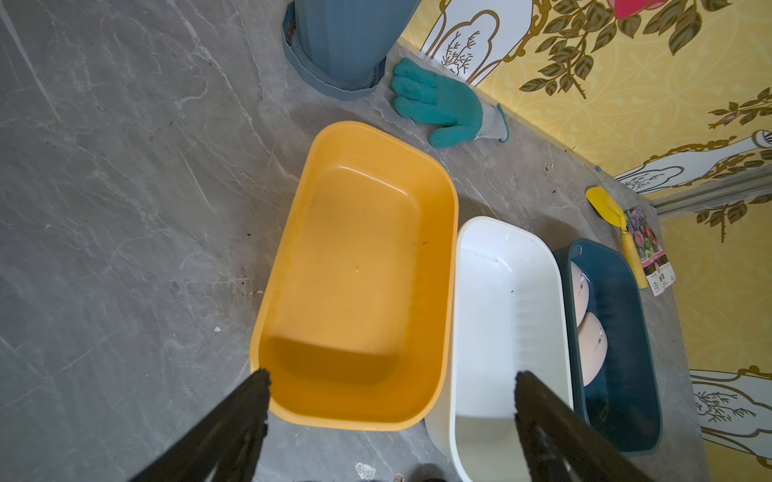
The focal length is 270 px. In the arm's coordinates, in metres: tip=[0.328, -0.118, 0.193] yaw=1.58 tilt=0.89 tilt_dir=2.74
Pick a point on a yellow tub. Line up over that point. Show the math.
Yellow tub: at (352, 328)
Where the gripper would land: (302, 352)
Gap right in the picture ≈ 0.047 m
Gap up in the picture ≈ 0.020 m
Picture right, in the arm's axes = (cos(yaw), sin(yaw)) = (cos(1.58), sin(1.58)) = (-0.009, 1.000)
Picture up, in the arm's axes = (-sin(yaw), cos(yaw)) = (-1.000, -0.009)
Move = gap right × picture right + gap up × picture up = 0.047 × (-0.009, 1.000) + 0.020 × (-1.000, -0.009) = (-0.020, 0.047) m
Target = tip + move = (0.328, -0.118) + (-0.020, 0.047) = (0.308, -0.071) m
Distance to move = √((-0.020)² + 0.047²) = 0.051 m
Lined up already (within 0.02 m)? 0.051 ≥ 0.02, so no
